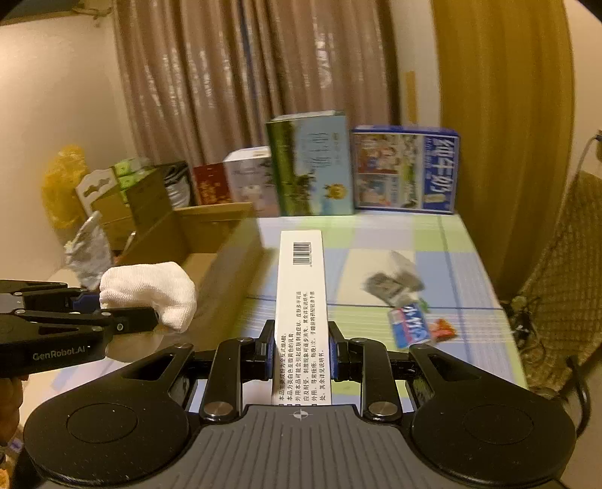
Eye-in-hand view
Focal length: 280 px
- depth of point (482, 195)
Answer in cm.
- 72.4 cm
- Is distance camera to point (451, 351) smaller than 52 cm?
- yes
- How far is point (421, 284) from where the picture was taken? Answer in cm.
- 49.5 cm
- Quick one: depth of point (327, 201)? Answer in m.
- 0.738 m
